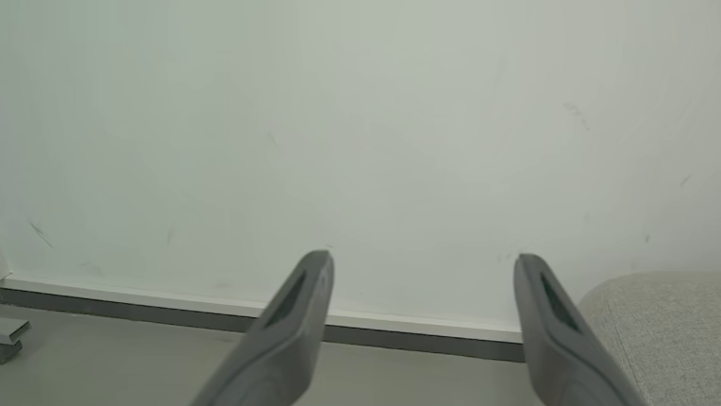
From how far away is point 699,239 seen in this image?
0.596 m

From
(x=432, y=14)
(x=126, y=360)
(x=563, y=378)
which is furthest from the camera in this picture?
(x=126, y=360)

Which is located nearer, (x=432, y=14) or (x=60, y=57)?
(x=432, y=14)

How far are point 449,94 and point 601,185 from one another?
247mm

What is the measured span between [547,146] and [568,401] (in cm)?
59.1

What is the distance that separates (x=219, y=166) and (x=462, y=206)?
37.8 cm

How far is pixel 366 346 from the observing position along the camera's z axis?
0.828 m

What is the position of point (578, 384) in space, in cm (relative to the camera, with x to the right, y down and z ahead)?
(3.5, 2.9, 6.8)

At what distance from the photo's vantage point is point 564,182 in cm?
61.9

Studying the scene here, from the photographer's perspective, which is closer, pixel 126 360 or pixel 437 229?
pixel 437 229

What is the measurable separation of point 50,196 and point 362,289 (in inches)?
21.97

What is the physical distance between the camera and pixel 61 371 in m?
0.818

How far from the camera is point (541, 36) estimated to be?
22.00 inches

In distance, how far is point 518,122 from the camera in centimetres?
60.7

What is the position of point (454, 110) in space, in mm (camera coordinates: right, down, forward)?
(127, -125, 624)

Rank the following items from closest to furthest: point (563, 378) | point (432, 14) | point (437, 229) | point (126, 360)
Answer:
point (563, 378), point (432, 14), point (437, 229), point (126, 360)

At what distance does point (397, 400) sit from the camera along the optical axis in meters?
0.710

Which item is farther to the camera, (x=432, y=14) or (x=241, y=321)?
(x=241, y=321)

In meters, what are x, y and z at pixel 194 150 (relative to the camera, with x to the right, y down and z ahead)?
(-0.249, -0.078, 0.753)

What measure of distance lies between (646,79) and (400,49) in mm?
315

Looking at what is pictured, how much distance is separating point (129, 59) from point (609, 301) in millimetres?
706

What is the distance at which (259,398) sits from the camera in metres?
0.076

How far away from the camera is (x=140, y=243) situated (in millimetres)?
855
